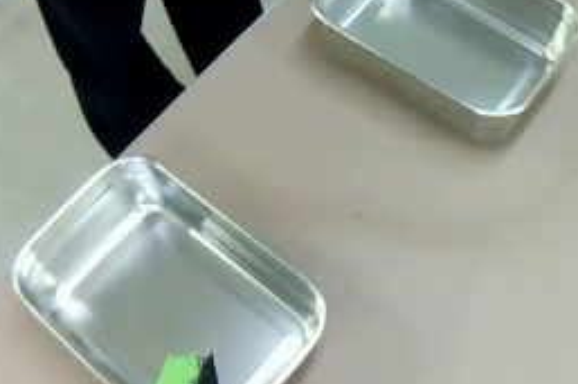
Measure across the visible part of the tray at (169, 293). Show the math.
Actual size ≈ 12.9 cm
Opposite edges: (101, 377), (234, 222)
Apparent size = √((234 - 101)² + (377 - 222)²) = 204 px
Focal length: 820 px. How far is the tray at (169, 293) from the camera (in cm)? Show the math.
Depth = focal length · actual size / apparent size = 820 · 12.9 / 204 = 51.9 cm
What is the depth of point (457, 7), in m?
0.641
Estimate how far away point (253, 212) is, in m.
0.567
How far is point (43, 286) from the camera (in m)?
0.490
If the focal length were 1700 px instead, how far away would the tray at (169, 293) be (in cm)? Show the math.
Depth = focal length · actual size / apparent size = 1700 · 12.9 / 204 = 107.5 cm
